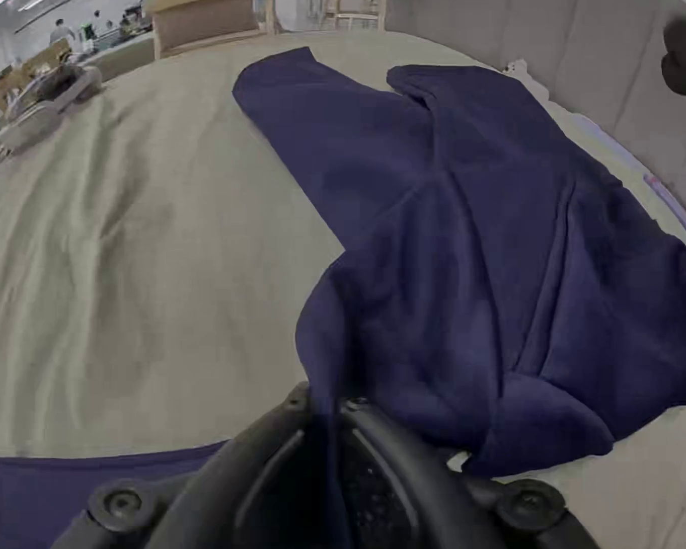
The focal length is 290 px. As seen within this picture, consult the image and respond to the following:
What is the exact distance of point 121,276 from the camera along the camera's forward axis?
13.2 centimetres

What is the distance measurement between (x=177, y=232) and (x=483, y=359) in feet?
0.580

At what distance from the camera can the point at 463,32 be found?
1.708 feet

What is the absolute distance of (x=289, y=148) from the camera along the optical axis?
19.1 centimetres

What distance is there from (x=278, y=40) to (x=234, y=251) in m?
0.693

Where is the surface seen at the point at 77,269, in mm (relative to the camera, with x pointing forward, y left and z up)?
(130, 169, 2)

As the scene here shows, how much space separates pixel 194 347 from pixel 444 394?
11.1 cm

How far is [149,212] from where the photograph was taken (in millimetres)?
161

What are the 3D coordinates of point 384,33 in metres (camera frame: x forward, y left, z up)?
(0.648, -0.133, 0.712)

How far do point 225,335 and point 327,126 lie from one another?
165mm

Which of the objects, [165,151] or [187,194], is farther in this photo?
[165,151]

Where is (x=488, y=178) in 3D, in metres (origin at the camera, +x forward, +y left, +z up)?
(0.174, -0.101, 0.065)

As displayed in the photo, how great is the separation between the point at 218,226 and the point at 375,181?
0.320ft

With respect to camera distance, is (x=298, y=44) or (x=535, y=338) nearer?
(x=535, y=338)

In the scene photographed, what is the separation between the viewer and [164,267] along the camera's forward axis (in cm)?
13.7

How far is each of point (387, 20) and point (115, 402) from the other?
44.35 inches

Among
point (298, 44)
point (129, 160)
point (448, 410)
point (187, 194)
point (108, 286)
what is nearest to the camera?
point (448, 410)

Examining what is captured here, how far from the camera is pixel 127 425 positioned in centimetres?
9.0

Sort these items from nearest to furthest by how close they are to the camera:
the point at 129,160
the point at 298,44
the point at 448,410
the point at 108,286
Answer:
the point at 448,410 → the point at 108,286 → the point at 129,160 → the point at 298,44

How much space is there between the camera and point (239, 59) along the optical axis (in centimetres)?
40.8

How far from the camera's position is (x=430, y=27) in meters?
0.593

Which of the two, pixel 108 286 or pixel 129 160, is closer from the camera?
pixel 108 286

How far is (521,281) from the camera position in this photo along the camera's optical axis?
0.434ft
